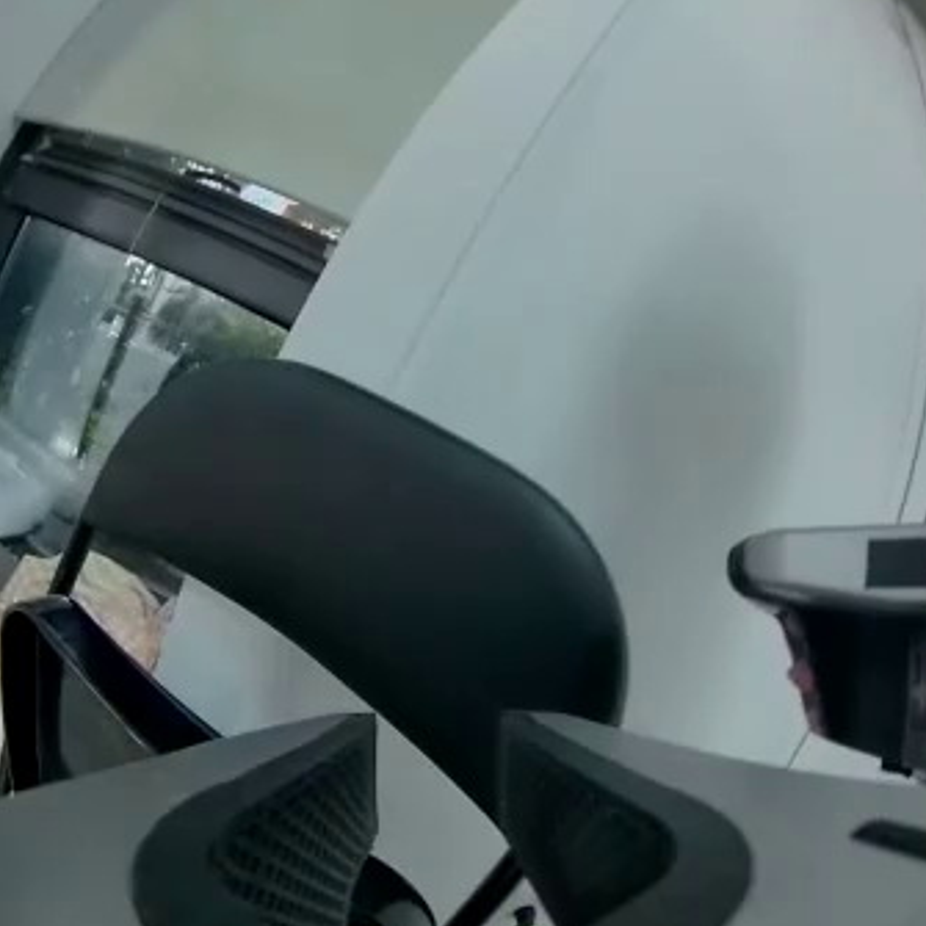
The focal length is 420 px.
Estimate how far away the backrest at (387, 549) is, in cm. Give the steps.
True size: about 18.1 cm
Edges: (315, 657), (463, 439)
Size in pixels = sqrt((463 - 315)^2 + (657 - 439)^2) = 263 px
Depth = focal length * true size / size in pixels = 420 * 18.1 / 263 = 28.9 cm
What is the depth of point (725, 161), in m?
0.329
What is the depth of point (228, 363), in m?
0.297
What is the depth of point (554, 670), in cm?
23.8
